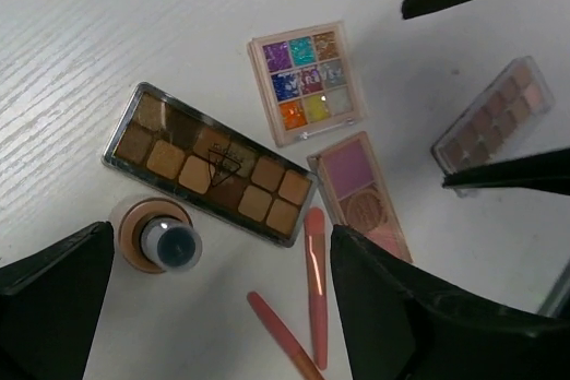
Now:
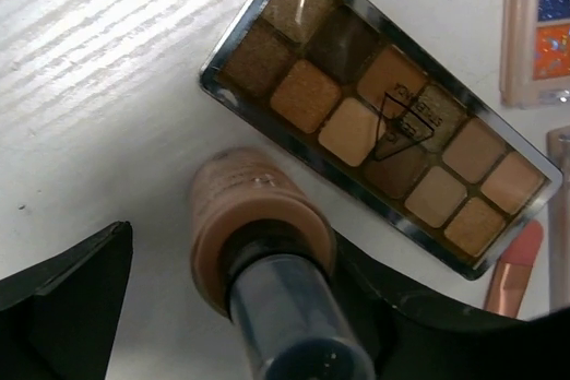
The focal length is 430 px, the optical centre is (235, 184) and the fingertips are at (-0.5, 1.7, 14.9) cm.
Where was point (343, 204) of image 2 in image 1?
[204, 218]
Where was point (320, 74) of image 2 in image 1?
[171, 146]
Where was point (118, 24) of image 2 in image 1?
[50, 137]
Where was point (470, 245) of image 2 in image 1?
[283, 227]
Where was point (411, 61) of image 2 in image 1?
[218, 131]
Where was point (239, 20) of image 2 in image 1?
[120, 124]
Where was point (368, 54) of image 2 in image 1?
[195, 131]
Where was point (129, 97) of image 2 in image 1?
[62, 177]
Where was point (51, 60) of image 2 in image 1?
[12, 163]
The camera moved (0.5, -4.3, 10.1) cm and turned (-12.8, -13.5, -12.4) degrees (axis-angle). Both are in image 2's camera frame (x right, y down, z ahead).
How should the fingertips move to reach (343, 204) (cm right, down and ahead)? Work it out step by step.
Match in image 1: (204, 218)
Lens distortion: small
With the camera's turn undone = (204, 218) rotated by (12.8, 13.5, 12.4) degrees = (310, 125)
Disparity in y = 125 - 204 = -79 px
Pixels from centre = 125 - 184 = -59 px
Depth = (focal length * move down - pixels from centre * move ahead) / disparity = (430 * (-4.3) - (-59) * 10.1) / (-79) = (-1849 - (-595.9)) / (-79) = -1253.1 / (-79) = 15.9 cm
Right of the camera = (x - centre x) * depth / focal length = (343 - 235) * 15.9 / 430 = 4.0 cm
Down from the camera = (y - centre y) * depth / focal length = (204 - 184) * 15.9 / 430 = 0.7 cm
From the fingertips = (right, down, depth) - fingertips = (4.0, 0.7, 15.9) - (-0.5, 1.7, 14.9) = (4.5, -1.0, 1.0) cm
Between the fingers? maybe
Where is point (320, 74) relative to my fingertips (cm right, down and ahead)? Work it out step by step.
Match in image 1: (171, 146)
Lens distortion: small
With the camera's turn undone = (171, 146) rotated by (12.8, 13.5, 12.4) degrees = (293, 44)
Disparity in y = 44 - 74 = -30 px
Pixels from centre = 44 - 184 = -140 px
Depth = (focal length * move down - pixels from centre * move ahead) / disparity = (430 * (-4.3) - (-140) * 10.1) / (-30) = (-1849 - (-1414)) / (-30) = -435 / (-30) = 14.5 cm
Right of the camera = (x - centre x) * depth / focal length = (320 - 235) * 14.5 / 430 = 2.9 cm
Down from the camera = (y - centre y) * depth / focal length = (74 - 184) * 14.5 / 430 = -3.7 cm
From the fingertips = (right, down, depth) - fingertips = (2.9, -3.7, 14.5) - (-0.5, 1.7, 14.9) = (3.4, -5.4, -0.4) cm
Between the fingers? no
